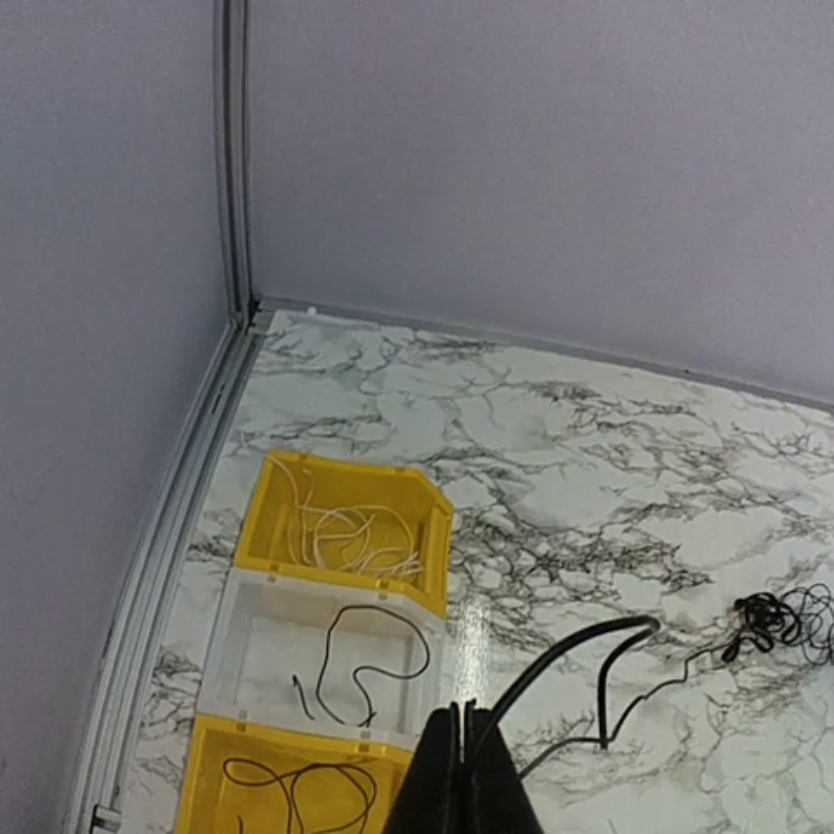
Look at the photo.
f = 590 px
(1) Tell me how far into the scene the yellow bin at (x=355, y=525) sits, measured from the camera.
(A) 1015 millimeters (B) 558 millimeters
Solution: B
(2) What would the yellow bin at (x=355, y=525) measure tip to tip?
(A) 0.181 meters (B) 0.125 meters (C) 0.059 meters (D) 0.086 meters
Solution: A
